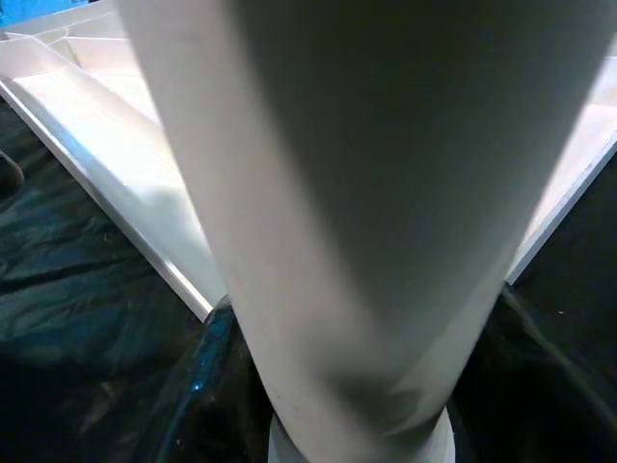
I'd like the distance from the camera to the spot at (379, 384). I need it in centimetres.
Roughly 5.5 centimetres.
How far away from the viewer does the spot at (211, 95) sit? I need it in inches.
Roughly 1.8 inches from the viewpoint.
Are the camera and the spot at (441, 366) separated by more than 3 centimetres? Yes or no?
Yes
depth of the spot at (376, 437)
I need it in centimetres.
6.0 centimetres.
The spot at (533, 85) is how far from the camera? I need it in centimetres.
About 4.3 centimetres from the camera.
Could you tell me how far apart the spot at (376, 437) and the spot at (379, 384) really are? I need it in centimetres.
About 1.2 centimetres, straight-line.
